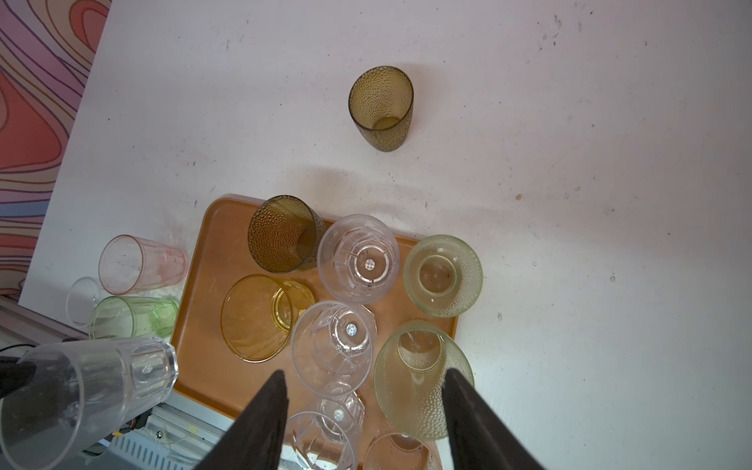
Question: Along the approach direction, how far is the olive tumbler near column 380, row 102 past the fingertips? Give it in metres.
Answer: 0.314 m or so.

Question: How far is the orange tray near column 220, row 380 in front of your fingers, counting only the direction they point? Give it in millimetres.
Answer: Roughly 184 mm ahead of the tips.

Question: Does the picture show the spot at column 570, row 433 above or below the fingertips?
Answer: In the picture, the spot at column 570, row 433 is below the fingertips.

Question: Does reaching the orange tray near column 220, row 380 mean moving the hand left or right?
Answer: Confirmed: left.

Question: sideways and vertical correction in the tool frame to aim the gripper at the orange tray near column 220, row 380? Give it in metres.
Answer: Move 0.193 m to the left and 0.251 m down.

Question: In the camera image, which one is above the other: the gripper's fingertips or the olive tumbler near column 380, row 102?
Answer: The olive tumbler near column 380, row 102 appears above the gripper's fingertips in the camera image.

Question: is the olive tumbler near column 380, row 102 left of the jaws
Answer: no

